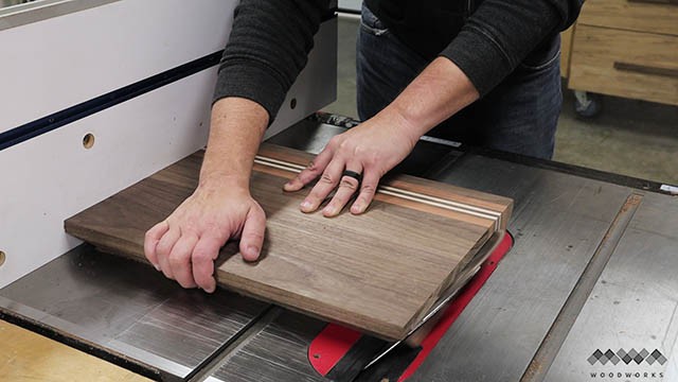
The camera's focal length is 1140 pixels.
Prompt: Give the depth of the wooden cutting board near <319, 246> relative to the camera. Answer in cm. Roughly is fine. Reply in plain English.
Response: In this image, the depth of the wooden cutting board near <319, 246> is roughly 134 centimetres.

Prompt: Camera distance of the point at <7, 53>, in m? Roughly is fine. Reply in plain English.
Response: From where the picture was taken, the point at <7, 53> is about 1.30 metres away.

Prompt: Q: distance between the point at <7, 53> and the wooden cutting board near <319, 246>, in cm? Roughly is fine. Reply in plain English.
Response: Between the point at <7, 53> and the wooden cutting board near <319, 246>, the distance is 42 centimetres.

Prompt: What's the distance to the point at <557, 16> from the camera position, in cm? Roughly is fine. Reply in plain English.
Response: From the lens, the point at <557, 16> is about 156 centimetres away.

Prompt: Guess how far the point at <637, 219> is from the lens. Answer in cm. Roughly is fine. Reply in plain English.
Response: The distance from the camera to the point at <637, 219> is 152 centimetres.

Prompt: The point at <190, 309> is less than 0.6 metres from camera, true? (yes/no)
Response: No

